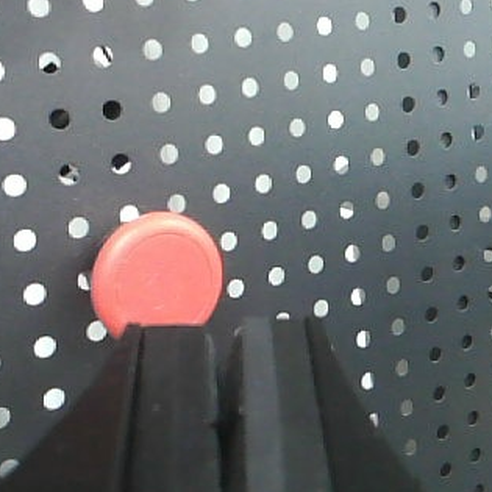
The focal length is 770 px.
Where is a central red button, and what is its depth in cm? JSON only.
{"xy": [156, 280], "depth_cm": 21.5}
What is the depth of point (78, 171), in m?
0.22
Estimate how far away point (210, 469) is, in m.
0.08
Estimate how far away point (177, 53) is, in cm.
23.4
